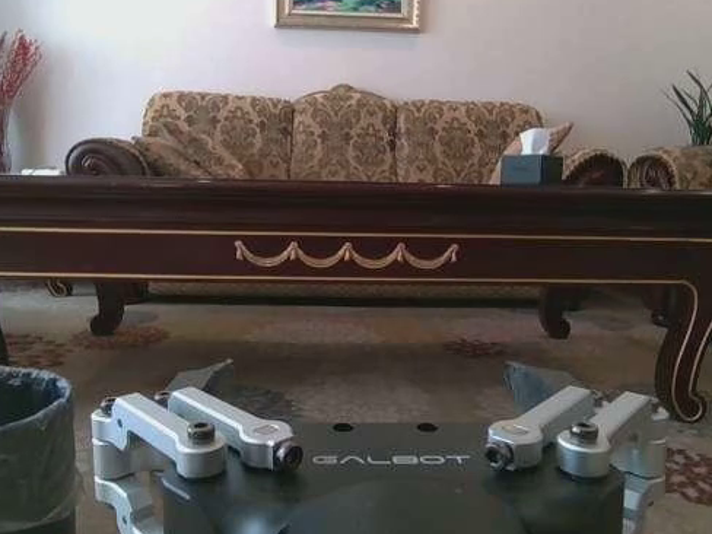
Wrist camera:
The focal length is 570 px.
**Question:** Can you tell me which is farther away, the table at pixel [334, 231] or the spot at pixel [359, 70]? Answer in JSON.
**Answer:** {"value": "spot at pixel [359, 70]"}

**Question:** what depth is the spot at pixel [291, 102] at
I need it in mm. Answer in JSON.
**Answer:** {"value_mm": 2874}

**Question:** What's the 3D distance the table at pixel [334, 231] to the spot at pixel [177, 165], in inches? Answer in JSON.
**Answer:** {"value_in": 53}

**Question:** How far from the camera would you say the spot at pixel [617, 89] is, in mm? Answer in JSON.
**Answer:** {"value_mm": 3170}

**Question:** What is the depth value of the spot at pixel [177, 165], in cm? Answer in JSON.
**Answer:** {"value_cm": 226}

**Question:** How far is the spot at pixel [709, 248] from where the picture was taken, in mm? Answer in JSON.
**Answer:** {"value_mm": 1200}

